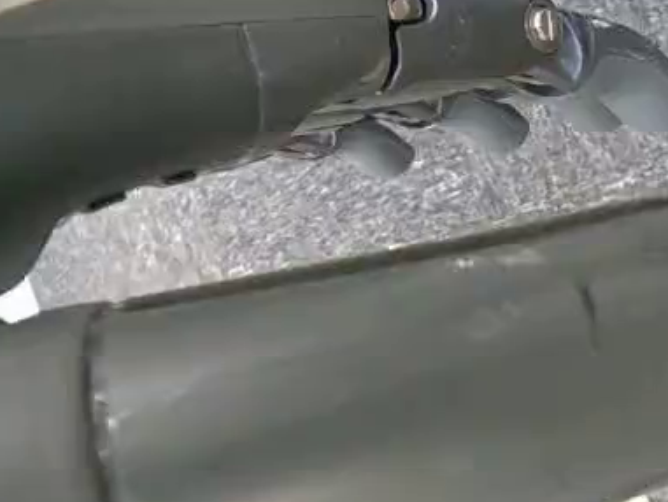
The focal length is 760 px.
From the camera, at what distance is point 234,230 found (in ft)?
3.577

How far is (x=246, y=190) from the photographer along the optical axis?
1058 millimetres

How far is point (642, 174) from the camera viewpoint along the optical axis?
63.6 cm

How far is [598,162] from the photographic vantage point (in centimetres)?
66.6

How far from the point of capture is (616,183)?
0.655 m

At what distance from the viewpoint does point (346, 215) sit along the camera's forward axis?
0.927m

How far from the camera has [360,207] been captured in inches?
35.78
